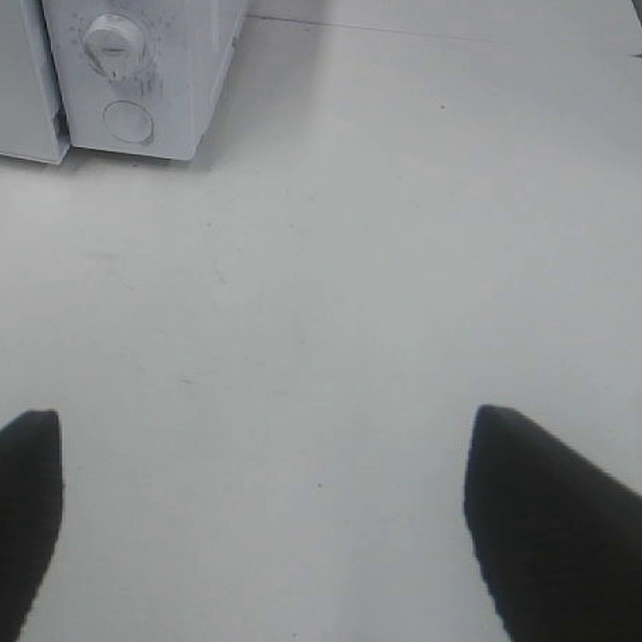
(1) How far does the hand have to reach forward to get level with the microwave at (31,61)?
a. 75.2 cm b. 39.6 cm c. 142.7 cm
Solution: b.
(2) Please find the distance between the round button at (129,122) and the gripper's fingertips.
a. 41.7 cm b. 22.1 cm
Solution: a.
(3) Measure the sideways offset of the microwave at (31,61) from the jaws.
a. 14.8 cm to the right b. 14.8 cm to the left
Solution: b.
